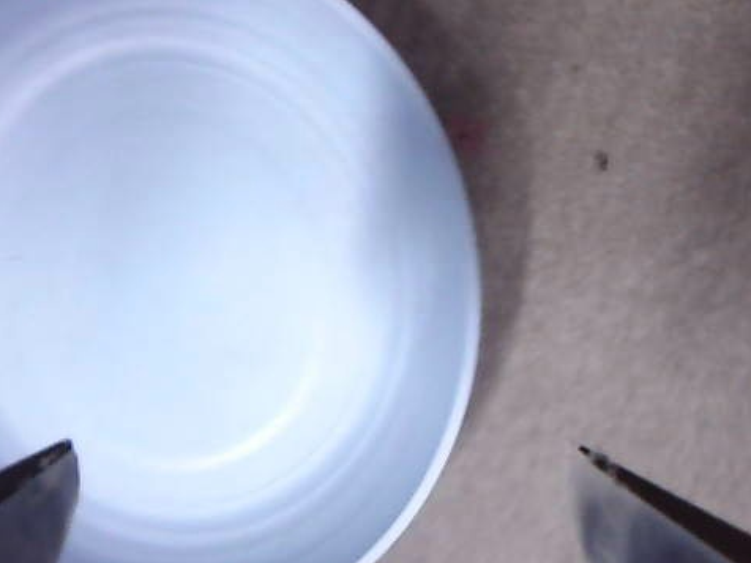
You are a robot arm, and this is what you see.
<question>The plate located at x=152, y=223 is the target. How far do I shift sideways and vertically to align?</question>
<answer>0.059 metres left / 0.021 metres up.</answer>
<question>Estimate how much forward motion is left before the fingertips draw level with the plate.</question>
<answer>~0.115 metres.</answer>
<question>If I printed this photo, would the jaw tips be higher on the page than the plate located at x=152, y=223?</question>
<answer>No.</answer>
